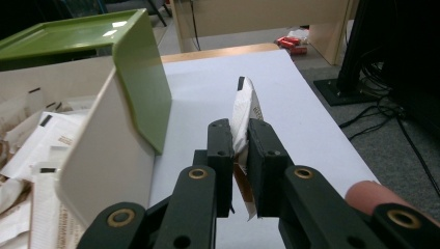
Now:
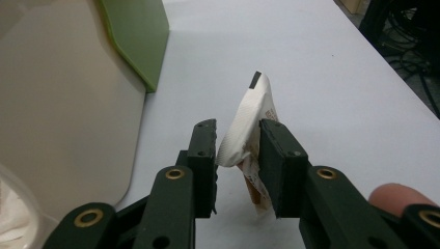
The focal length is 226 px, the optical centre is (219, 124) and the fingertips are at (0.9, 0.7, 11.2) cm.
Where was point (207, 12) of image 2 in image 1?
[202, 84]
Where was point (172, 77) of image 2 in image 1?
[175, 141]
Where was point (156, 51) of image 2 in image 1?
[162, 119]
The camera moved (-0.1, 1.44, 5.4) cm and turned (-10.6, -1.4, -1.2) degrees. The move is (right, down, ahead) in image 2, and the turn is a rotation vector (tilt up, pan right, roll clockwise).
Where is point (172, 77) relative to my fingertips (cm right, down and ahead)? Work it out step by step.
In image 1: (175, 141)
Lens distortion: small
With the camera's turn undone = (175, 141) rotated by (10.6, 1.4, 1.2) degrees = (181, 98)
Disparity in y = 98 - 77 = 21 px
Pixels from centre = 98 - 124 = -26 px
Depth = (focal length × move down - pixels from centre × move ahead) / disparity = (226 × 1.44 - (-26) × 5.4) / 21 = (325.44 - (-140.4)) / 21 = 465.84 / 21 = 22.2 cm
Right of the camera = (x - centre x) × depth / focal length = (172 - 219) × 22.2 / 226 = -4.6 cm
Down from the camera = (y - centre y) × depth / focal length = (77 - 124) × 22.2 / 226 = -4.6 cm
Offset = (right, down, depth) - fingertips = (-4.6, -4.6, 22.2) - (0.9, 0.7, 11.2) = (-5.5, -5.3, 11.0) cm
Between the fingers? no
